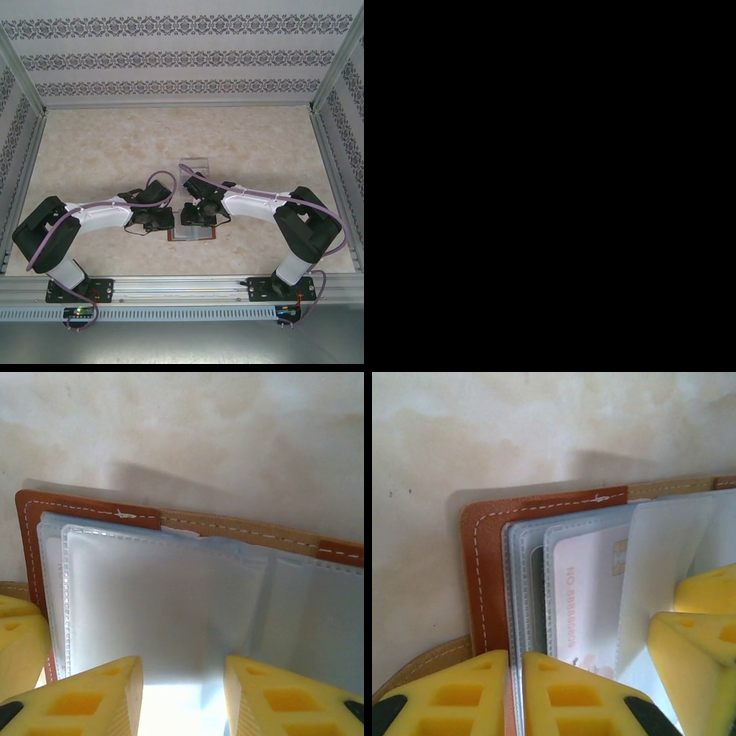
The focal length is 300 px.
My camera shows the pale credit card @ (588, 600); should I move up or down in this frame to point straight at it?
up
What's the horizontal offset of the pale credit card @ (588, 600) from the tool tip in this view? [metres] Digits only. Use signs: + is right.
+0.023
